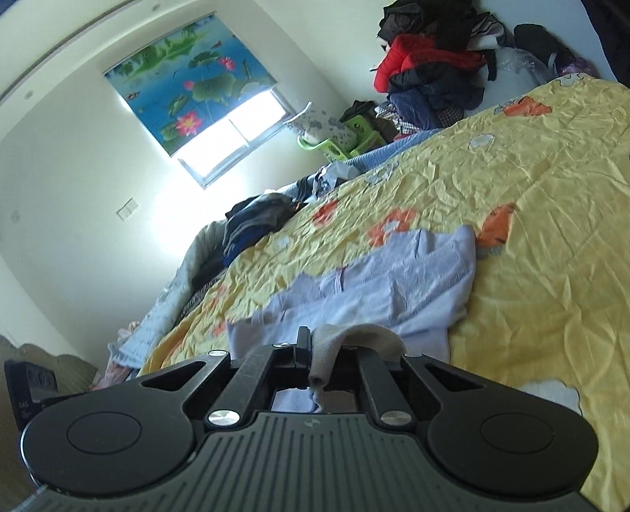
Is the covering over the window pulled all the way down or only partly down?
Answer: It is only partly down, leaving part of the window uncovered.
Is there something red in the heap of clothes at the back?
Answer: Yes, there is.
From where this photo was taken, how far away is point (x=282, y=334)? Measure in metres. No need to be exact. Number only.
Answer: 0.4
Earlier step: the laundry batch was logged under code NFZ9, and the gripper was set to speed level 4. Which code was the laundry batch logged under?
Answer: NFZ9
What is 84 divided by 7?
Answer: 12
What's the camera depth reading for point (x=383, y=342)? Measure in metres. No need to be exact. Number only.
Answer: 0.1
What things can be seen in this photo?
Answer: A bed with a yellow floral cover, a pale lilac garment, piles of clothes, a green basket, a window with a printed covering, and a dark gripper.
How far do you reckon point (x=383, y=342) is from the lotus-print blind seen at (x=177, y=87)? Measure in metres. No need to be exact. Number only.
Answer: 2.7
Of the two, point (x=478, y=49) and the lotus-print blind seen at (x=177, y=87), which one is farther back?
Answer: lotus-print blind seen at (x=177, y=87)
